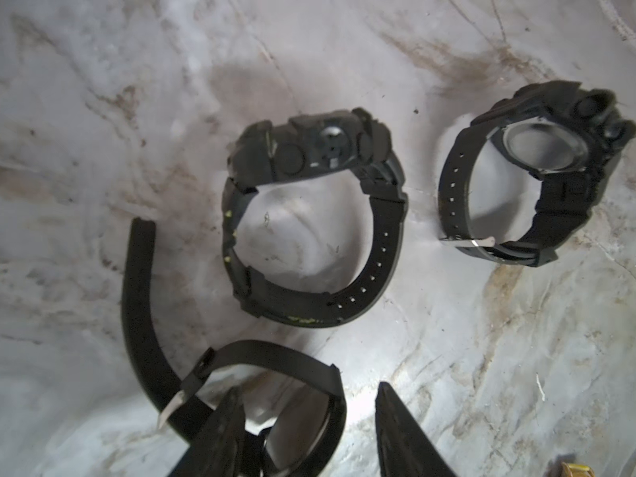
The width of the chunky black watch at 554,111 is 0.073 m.
